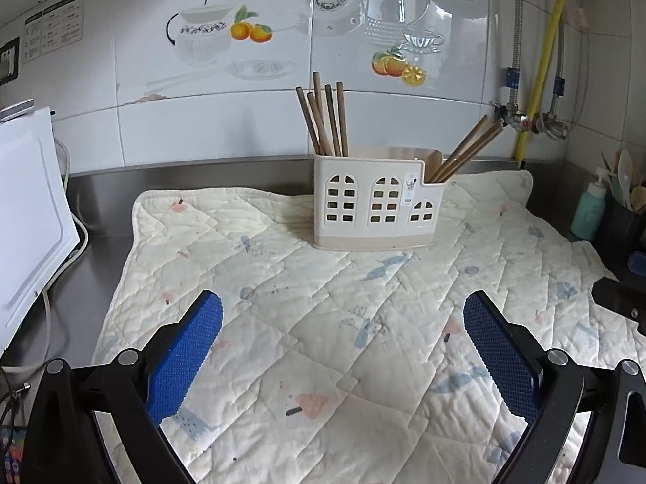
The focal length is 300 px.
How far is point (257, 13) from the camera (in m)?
0.373
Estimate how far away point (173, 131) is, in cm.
42.2
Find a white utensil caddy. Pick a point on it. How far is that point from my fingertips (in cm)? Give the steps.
Where the fingertips would meet: pixel (342, 287), depth ≈ 13.1 cm
White utensil caddy: pixel (374, 200), depth ≈ 41.5 cm
Ahead = object depth - fingertip depth = 41.5 - 13.1 = 28.4 cm
Right of the fingertips ≈ 4.3 cm
Down from the fingertips ≈ -4.6 cm
Straight-line distance = √(ahead² + right² + down²) = √(28.4² + 4.3² + (-4.6)²) = 29.1 cm
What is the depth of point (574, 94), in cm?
55.5
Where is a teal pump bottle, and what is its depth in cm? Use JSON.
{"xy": [591, 207], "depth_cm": 48.1}
